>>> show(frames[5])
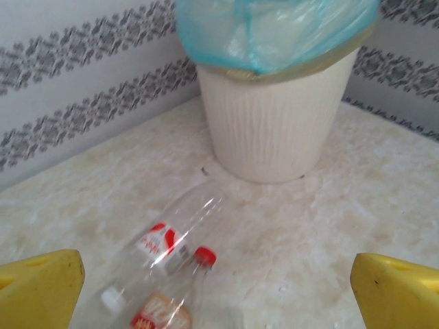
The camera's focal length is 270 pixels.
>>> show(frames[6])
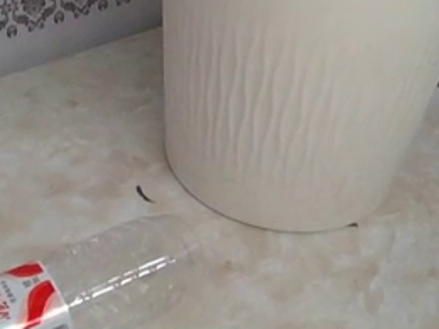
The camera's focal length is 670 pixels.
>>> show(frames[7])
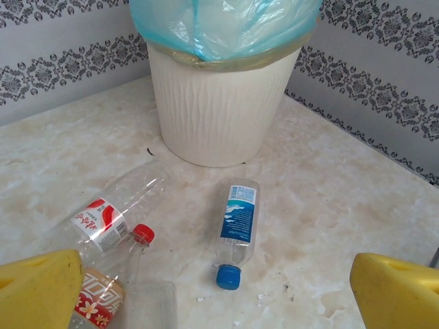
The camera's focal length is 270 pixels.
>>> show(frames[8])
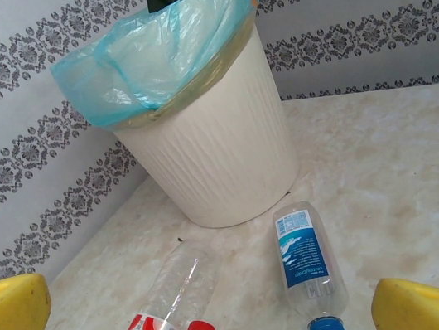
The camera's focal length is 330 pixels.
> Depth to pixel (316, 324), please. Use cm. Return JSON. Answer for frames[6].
{"estimate_cm": 49.9}
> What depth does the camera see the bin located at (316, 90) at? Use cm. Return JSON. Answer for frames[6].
{"estimate_cm": 46.0}
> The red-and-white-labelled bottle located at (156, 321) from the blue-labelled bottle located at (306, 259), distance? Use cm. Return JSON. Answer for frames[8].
{"estimate_cm": 17.0}
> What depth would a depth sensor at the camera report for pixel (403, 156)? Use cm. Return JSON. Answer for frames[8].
{"estimate_cm": 44.0}
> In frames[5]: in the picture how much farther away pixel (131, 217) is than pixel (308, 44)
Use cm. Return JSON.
{"estimate_cm": 17.4}
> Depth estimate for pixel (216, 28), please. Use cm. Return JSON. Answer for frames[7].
{"estimate_cm": 29.5}
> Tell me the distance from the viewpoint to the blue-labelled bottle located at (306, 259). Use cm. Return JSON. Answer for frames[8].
{"estimate_cm": 32.1}
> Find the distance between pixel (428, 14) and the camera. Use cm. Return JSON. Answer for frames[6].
{"estimate_cm": 43.6}
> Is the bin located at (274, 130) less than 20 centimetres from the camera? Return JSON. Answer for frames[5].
{"estimate": false}
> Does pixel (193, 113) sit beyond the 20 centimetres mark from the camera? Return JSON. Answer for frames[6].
{"estimate": true}
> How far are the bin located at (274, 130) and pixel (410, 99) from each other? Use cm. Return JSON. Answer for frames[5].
{"estimate_cm": 41.6}
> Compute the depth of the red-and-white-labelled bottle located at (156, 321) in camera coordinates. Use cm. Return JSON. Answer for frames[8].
{"estimate_cm": 33.9}
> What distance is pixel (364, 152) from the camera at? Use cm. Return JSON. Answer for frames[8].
{"estimate_cm": 48.2}
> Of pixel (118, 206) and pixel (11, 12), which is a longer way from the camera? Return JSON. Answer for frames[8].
{"estimate": "pixel (118, 206)"}
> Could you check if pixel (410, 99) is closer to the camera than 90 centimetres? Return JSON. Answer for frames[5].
{"estimate": true}
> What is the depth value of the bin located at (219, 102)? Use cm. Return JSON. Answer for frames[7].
{"estimate_cm": 38.4}
